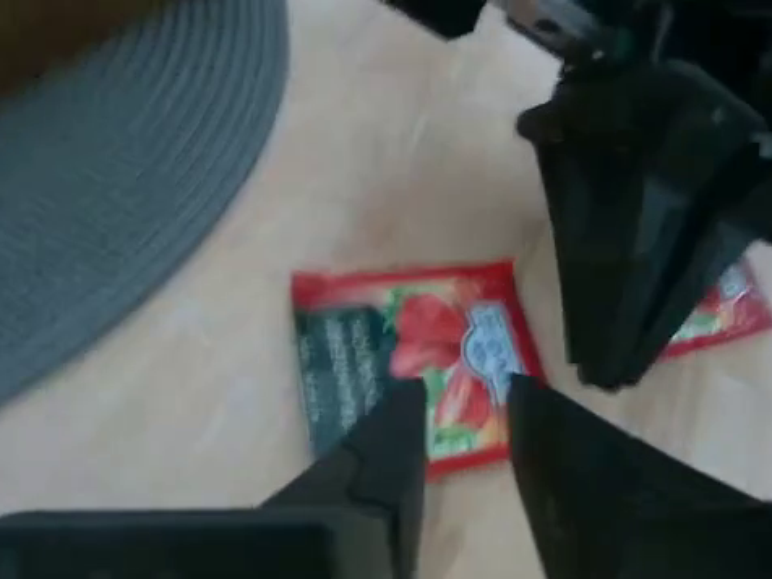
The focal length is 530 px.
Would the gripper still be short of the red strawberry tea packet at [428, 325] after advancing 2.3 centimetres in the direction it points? yep
